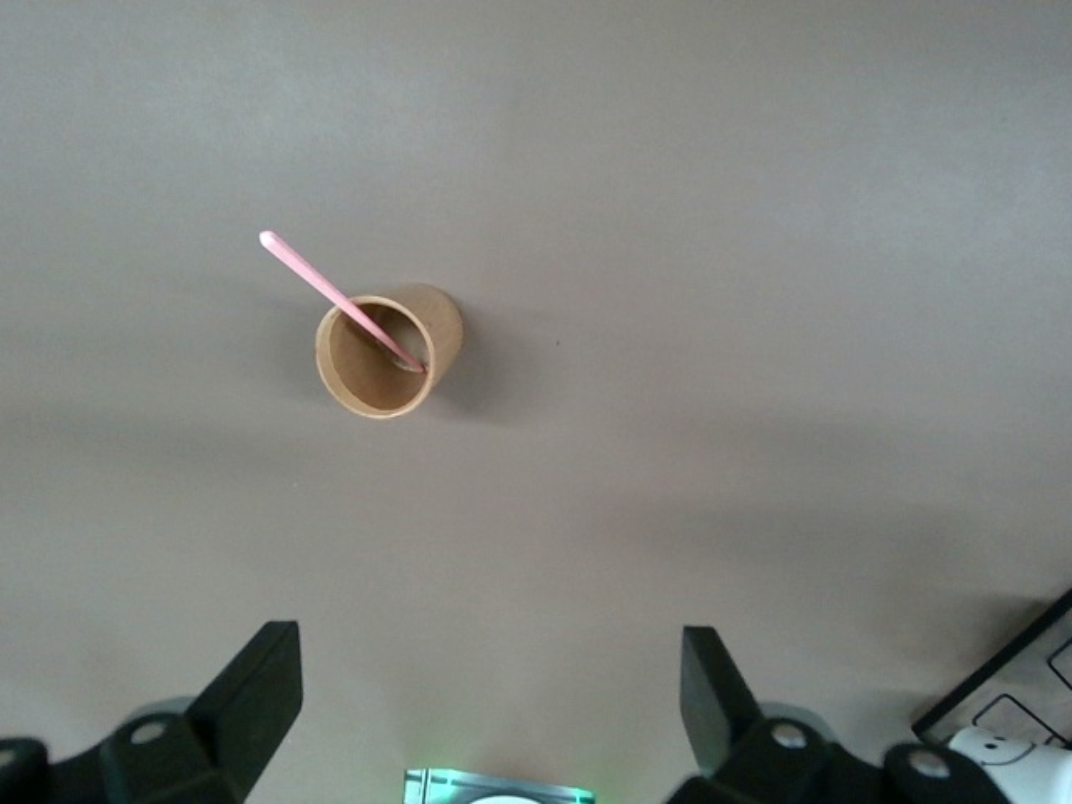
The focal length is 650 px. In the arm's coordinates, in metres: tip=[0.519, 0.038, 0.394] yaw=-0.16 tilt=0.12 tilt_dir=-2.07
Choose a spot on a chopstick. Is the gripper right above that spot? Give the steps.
Chopstick: pixel (339, 302)
Going straight down, the gripper lands at: (540, 369)
Offset right in the picture ≈ -0.119 m
Offset up in the picture ≈ 0.068 m
Picture right, in the arm's axes = (cos(yaw), sin(yaw)) = (cos(-0.16), sin(-0.16)) = (0.987, -0.159)
Picture up, in the arm's axes = (-sin(yaw), cos(yaw)) = (0.159, 0.987)
Move = offset right × picture right + offset up × picture up = -0.119 × (0.987, -0.159) + 0.068 × (0.159, 0.987) = (-0.107, 0.086) m
Target = tip + move = (0.519, 0.038) + (-0.107, 0.086) = (0.412, 0.124) m
Length of the move = √((-0.107)² + 0.086²) = 0.137 m
Lined up (within 0.02 m)? 0.137 ≥ 0.02, so no
